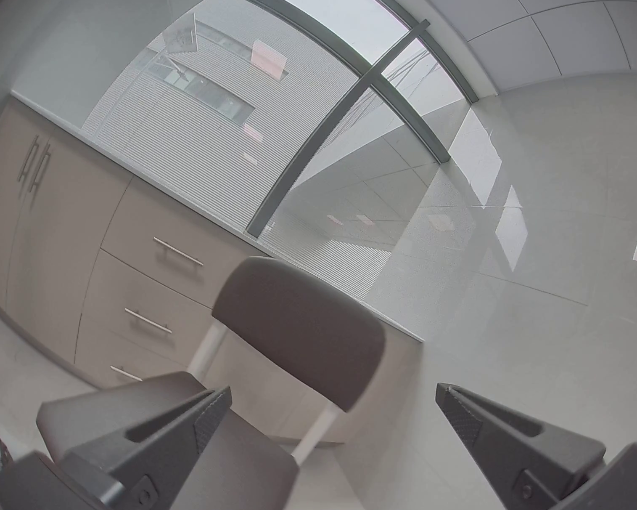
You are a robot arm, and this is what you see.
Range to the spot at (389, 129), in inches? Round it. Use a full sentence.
Seen from the camera, the spot at (389, 129) lies at a depth of 49 inches.
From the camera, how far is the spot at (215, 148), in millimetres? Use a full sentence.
From the lens, the spot at (215, 148) is about 905 millimetres away.
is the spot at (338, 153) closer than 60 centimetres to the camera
no
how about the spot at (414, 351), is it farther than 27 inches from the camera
yes
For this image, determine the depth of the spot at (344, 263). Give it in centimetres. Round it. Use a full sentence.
From the viewpoint of this photo, the spot at (344, 263) is 119 centimetres away.
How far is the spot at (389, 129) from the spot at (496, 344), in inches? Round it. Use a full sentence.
The actual distance between the spot at (389, 129) and the spot at (496, 344) is close to 52 inches.
